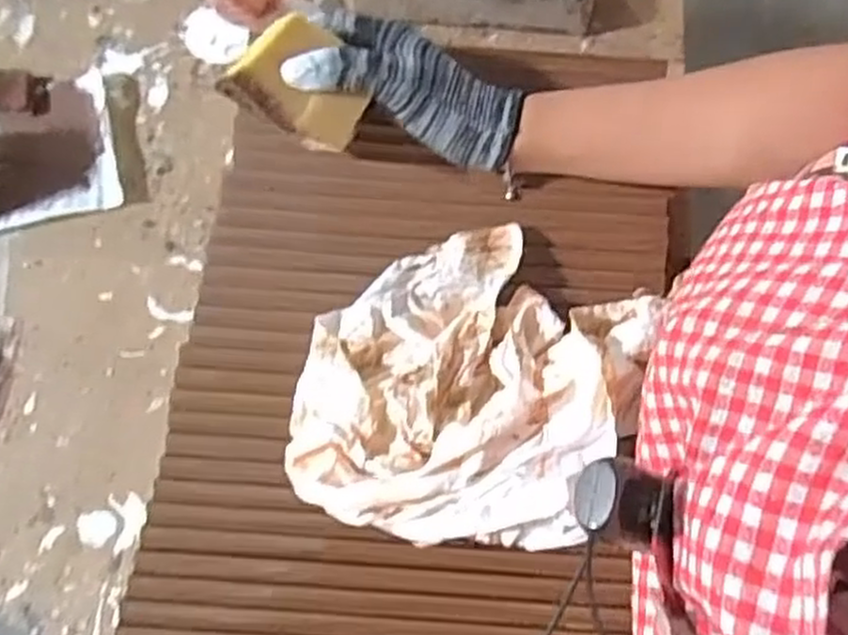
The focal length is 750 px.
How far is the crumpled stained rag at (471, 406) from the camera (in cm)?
42.8
